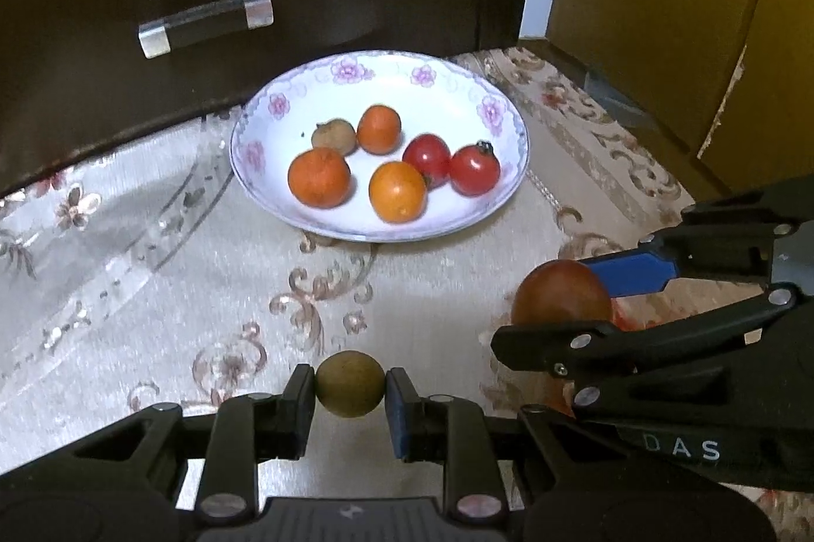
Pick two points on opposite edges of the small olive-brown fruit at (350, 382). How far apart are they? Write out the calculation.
True span ≈ 2.4 cm
Opposite edges: (350, 350), (350, 417)
Span in pixels = 417 - 350 = 67 px
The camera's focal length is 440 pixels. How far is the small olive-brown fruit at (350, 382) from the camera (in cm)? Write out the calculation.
Depth = focal length * true span / span in pixels = 440 * 2.4 / 67 = 15.8 cm
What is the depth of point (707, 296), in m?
0.21
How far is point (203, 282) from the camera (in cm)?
23.4
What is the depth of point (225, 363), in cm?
20.7
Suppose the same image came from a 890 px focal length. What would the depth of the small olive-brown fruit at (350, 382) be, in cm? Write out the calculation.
Depth = focal length * true span / span in pixels = 890 * 2.4 / 67 = 31.9 cm
